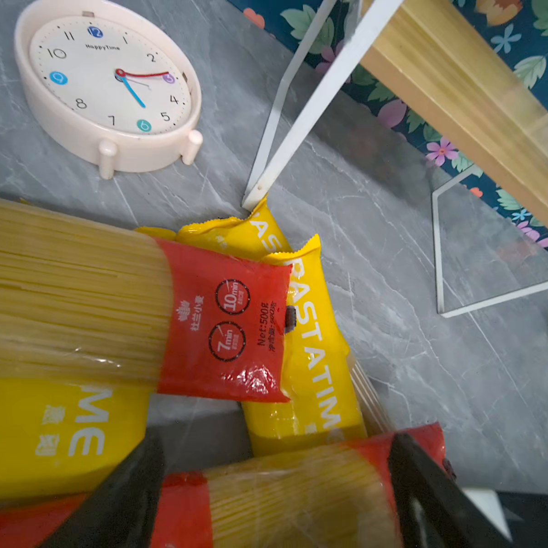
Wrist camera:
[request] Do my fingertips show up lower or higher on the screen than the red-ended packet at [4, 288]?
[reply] lower
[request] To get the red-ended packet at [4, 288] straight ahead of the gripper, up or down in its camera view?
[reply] up
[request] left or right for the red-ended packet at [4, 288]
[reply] left
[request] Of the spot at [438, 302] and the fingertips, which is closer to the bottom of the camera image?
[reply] the fingertips
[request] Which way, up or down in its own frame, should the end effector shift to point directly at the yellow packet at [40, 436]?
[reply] down
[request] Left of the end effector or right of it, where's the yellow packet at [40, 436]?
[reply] left
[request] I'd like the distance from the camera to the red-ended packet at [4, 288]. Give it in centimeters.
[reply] 14.5
